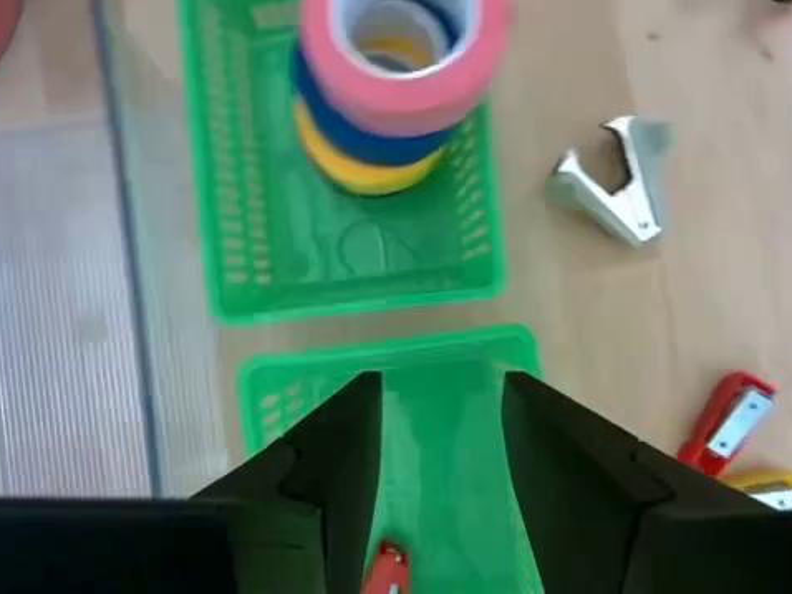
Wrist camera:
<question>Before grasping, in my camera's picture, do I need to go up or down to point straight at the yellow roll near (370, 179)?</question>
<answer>Up.</answer>
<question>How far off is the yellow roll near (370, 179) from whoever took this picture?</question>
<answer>21.3 centimeters.</answer>
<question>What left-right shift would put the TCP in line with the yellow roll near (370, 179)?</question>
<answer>1.9 centimeters left.</answer>
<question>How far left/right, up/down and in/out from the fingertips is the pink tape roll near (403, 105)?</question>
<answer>0.7 centimeters left; 5.6 centimeters up; 7.6 centimeters forward.</answer>
